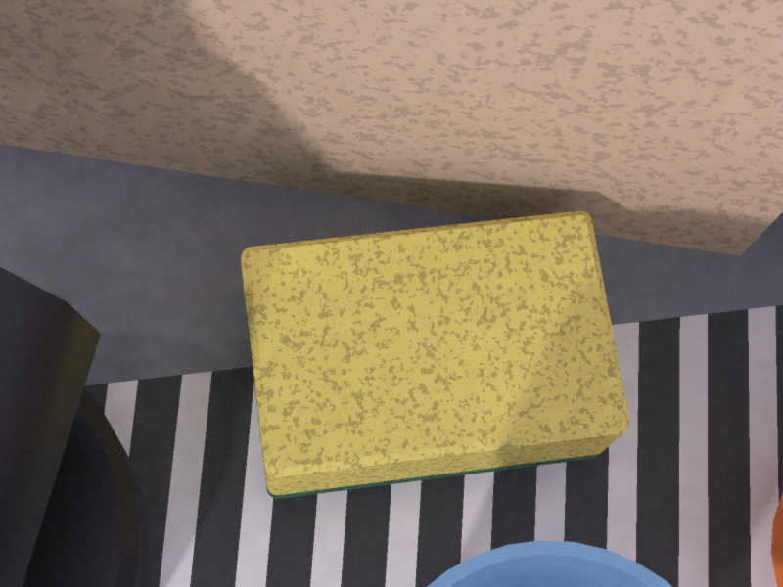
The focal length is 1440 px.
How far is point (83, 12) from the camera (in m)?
0.339
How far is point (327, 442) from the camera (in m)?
0.370
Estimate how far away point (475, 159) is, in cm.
39.3
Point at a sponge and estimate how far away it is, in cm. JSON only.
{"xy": [431, 353], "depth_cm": 37.9}
